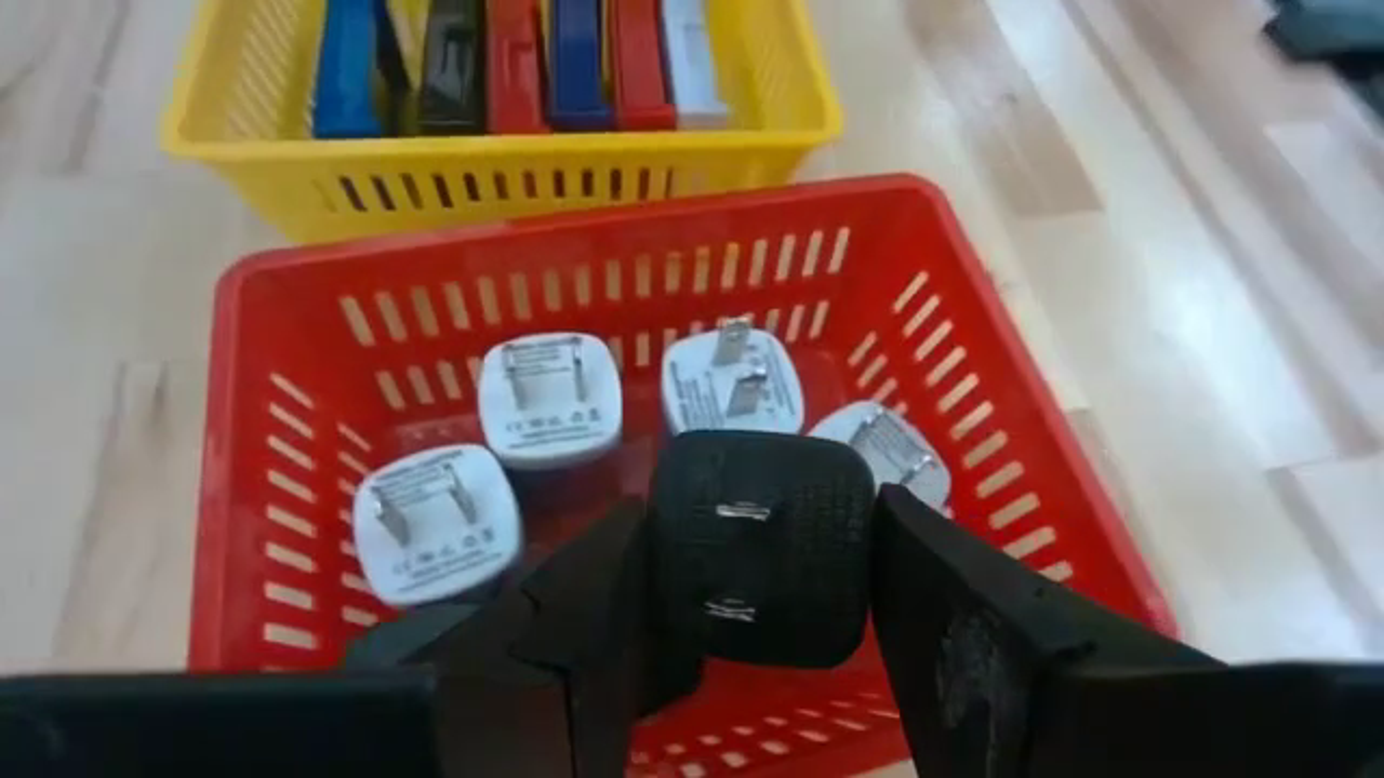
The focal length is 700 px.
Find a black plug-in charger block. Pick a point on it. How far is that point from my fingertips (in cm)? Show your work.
Where the fingertips would meet: at (761, 518), depth ≈ 11.0 cm
Black plug-in charger block: at (762, 498), depth ≈ 9.7 cm
Ahead = object depth - fingertip depth = 9.7 - 11.0 = -1.3 cm
Right of the fingertips ≈ -0.1 cm
Down from the fingertips ≈ -0.5 cm
Straight-line distance = sqrt(ahead^2 + right^2 + down^2) = sqrt((-1.3)^2 + (-0.1)^2 + (-0.5)^2) = 1.4 cm
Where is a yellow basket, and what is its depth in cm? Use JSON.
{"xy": [338, 191], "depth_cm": 16.1}
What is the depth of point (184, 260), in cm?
20.1
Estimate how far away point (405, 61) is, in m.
0.22
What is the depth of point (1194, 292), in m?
0.23
